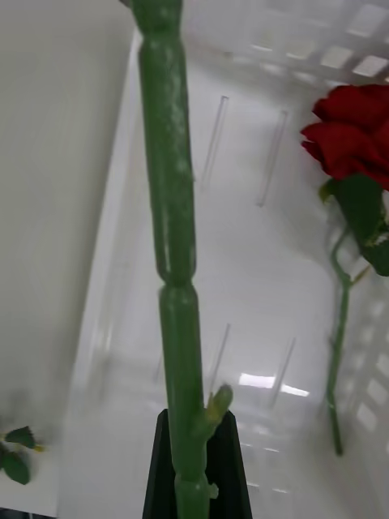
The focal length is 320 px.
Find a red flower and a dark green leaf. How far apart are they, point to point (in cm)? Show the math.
Red flower: pixel (352, 130), depth: about 20.9 cm
Dark green leaf: pixel (24, 436), depth: about 29.2 cm
Difference across the image: about 36.1 cm
Depth difference = 29.2 - 20.9 = 8.3 cm
Total distance = sqrt(difference across the image^2 + depth difference^2) = sqrt(36.1^2 + 8.3^2) = 37.0 cm
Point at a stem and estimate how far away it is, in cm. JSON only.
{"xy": [346, 284], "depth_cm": 26.9}
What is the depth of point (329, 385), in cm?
28.8
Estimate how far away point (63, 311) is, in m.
0.284
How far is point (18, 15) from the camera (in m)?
0.237
